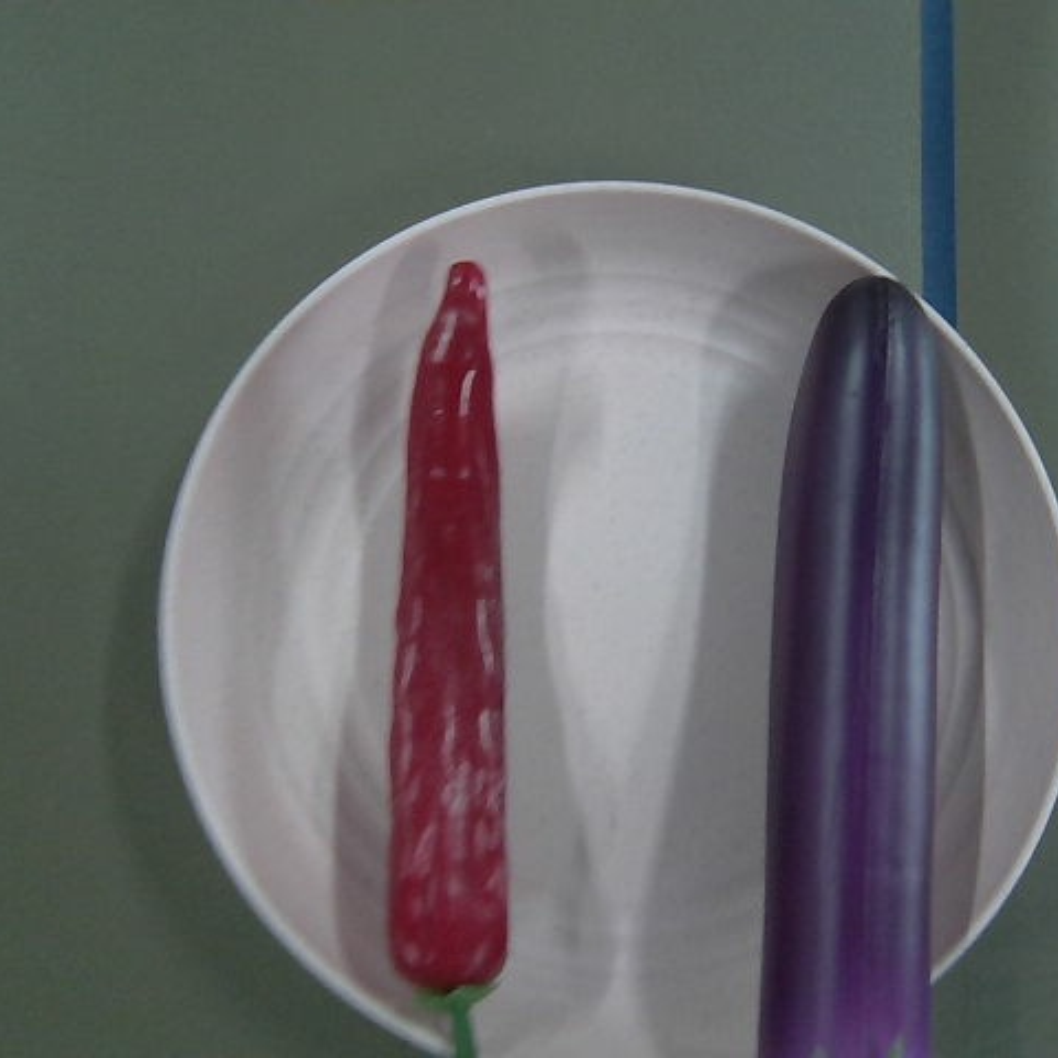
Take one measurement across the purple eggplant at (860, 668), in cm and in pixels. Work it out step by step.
Actual size: about 3.9 cm
Opposite edges: (775, 666), (936, 670)
Size in the image = sqrt((936 - 775)^2 + (670 - 666)^2) = 161 px
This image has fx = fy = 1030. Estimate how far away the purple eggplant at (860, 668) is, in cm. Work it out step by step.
Distance from the camera = focal length * actual size / size in the image = 1030 * 3.9 / 161 = 25.0 cm
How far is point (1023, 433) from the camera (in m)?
0.274
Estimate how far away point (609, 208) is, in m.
0.271
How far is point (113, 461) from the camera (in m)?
0.268
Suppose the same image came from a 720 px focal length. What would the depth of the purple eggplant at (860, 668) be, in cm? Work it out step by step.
Distance from the camera = focal length * actual size / size in the image = 720 * 3.9 / 161 = 17.4 cm
